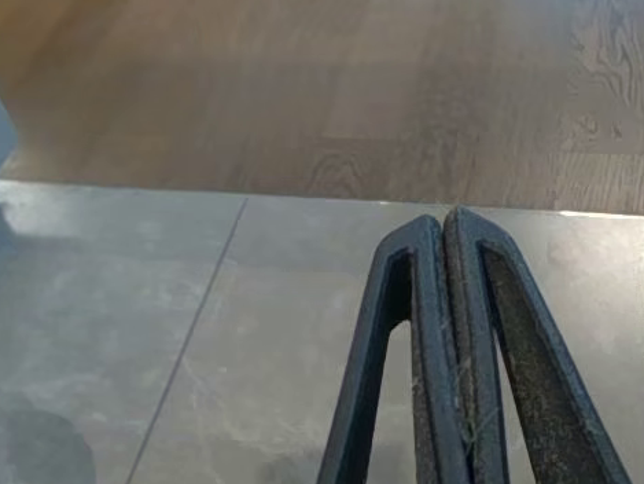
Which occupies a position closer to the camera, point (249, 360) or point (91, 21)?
point (249, 360)

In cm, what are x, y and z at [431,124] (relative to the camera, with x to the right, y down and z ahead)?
(16.5, -17.8, 133.6)

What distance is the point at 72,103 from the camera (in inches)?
59.68

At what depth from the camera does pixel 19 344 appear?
3.806 feet

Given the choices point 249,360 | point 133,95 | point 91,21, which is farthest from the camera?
point 91,21

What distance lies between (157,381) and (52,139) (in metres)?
0.562

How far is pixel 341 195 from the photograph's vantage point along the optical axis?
1258 millimetres

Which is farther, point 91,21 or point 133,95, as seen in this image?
point 91,21

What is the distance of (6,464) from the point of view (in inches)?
40.71

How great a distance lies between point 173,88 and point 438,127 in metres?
0.469

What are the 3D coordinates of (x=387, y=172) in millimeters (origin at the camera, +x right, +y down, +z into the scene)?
(93, -99, 1275)

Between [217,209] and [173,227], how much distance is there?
0.221 feet

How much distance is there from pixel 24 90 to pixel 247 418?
0.851 meters

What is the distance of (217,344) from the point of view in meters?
1.102

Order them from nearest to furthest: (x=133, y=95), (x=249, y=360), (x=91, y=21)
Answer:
1. (x=249, y=360)
2. (x=133, y=95)
3. (x=91, y=21)

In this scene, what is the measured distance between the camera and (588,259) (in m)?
1.104

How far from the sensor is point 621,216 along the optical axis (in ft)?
3.747

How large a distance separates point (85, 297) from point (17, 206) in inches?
9.68

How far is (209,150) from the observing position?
1.371m

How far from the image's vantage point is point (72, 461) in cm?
102.0

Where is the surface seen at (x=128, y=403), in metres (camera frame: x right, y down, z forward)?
(-0.238, 0.198, 1.064)

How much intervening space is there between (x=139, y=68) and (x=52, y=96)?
0.157 meters
